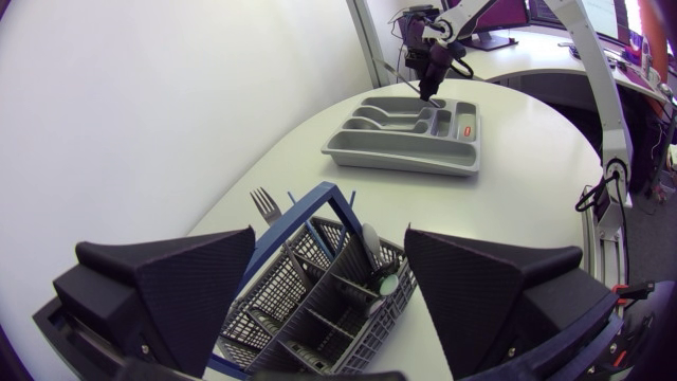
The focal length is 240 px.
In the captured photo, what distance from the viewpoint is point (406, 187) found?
0.466m

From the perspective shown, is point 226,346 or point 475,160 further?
point 475,160

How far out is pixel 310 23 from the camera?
87.0 cm

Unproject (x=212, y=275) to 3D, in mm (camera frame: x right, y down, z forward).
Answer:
(-38, 33, 66)

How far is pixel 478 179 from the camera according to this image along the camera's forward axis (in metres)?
0.410

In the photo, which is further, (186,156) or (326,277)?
(186,156)

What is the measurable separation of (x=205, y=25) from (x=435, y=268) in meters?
0.777

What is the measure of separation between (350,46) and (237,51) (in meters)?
0.652

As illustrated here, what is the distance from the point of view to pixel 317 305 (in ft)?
0.812

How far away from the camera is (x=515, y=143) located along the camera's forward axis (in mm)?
436

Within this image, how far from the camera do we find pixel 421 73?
1.634 feet

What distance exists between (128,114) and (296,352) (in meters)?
0.620

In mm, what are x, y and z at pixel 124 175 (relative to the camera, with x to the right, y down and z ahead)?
(-518, 6, 445)

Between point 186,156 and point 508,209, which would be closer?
point 508,209

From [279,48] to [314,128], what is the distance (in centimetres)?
33.3

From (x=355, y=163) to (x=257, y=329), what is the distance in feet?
1.328

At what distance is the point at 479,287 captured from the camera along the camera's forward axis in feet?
0.167

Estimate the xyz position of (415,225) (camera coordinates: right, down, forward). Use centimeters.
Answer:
(15.1, 9.3, 39.2)

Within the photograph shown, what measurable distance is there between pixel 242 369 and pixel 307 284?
0.470ft

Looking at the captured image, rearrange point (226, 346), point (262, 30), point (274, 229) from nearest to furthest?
point (274, 229) < point (226, 346) < point (262, 30)

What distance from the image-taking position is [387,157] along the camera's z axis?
47.8cm

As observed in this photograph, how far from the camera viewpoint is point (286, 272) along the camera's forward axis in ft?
0.996

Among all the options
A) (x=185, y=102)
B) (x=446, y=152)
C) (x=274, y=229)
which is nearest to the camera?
(x=274, y=229)
